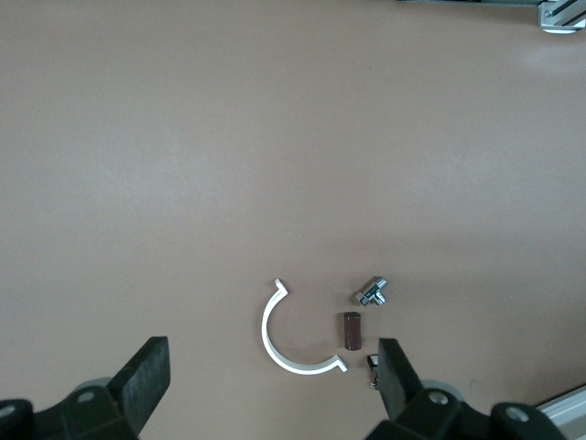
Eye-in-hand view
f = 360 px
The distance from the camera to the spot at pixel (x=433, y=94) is 0.62 metres.
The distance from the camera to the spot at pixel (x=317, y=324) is 0.63 metres.
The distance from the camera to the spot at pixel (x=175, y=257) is 0.62 metres.
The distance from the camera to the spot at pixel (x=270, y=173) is 0.62 metres.
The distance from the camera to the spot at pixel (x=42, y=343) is 0.61 metres.
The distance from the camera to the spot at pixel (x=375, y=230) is 0.63 metres.
